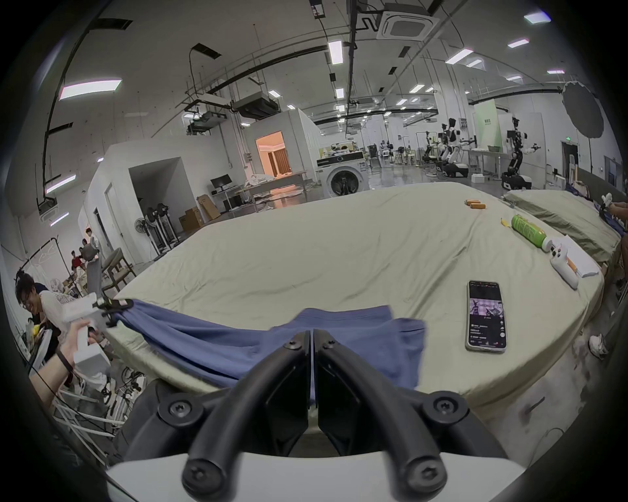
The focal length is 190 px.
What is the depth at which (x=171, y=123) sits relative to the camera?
13.773 feet

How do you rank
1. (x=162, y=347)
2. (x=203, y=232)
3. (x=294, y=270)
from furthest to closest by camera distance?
(x=203, y=232)
(x=294, y=270)
(x=162, y=347)

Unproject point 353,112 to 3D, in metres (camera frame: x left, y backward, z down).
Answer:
(-1.714, -6.501, -6.052)

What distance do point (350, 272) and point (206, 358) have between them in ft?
1.16

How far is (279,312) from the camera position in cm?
36.3

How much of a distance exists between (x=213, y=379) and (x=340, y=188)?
2351 millimetres

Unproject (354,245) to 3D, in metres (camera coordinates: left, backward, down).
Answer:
(-0.117, -0.533, -0.018)

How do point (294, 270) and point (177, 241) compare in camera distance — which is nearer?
point (294, 270)

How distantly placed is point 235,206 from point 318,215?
6003 mm

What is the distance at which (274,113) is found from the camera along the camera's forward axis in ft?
18.55

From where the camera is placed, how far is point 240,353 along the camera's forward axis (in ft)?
0.88

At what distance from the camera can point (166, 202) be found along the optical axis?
498.1 centimetres

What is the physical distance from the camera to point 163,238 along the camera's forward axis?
3.52m

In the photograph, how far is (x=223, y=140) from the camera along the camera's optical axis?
5699mm

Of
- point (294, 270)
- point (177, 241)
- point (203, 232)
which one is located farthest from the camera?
point (177, 241)

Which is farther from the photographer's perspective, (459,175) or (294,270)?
(459,175)

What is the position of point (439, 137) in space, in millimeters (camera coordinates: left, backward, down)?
(-3969, -4300, -3640)

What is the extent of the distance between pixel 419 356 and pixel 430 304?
0.348ft

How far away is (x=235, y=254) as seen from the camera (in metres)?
0.69

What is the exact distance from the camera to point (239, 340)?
300 mm

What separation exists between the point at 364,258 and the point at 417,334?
252 millimetres

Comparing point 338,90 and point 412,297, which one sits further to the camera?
point 338,90

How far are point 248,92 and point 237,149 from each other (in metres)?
2.53
